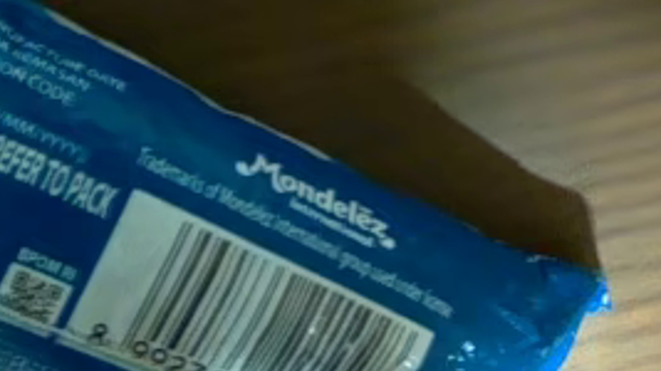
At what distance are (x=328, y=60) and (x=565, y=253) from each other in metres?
0.043

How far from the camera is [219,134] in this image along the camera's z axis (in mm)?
91

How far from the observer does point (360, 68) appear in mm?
100

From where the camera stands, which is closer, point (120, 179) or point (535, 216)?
point (120, 179)

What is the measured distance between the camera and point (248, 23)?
9.7cm

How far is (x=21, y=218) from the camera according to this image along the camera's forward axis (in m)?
0.087

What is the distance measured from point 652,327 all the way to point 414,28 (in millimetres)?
57

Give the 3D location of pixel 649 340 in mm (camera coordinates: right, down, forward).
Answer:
(46, 22, 118)

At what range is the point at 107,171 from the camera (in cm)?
8.8

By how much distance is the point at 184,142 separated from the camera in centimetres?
9.0

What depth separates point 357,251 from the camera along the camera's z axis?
95mm

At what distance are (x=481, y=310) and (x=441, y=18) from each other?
0.036 m

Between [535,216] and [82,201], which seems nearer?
[82,201]

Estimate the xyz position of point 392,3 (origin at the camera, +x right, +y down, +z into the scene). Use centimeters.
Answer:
(0.7, -2.2, 9.7)

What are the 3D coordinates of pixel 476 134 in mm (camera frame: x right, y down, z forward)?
(18, -6, 105)

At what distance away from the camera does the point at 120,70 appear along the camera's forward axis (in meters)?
0.088

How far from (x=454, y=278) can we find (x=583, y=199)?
23 millimetres

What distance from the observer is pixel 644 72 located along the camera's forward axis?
0.103 metres
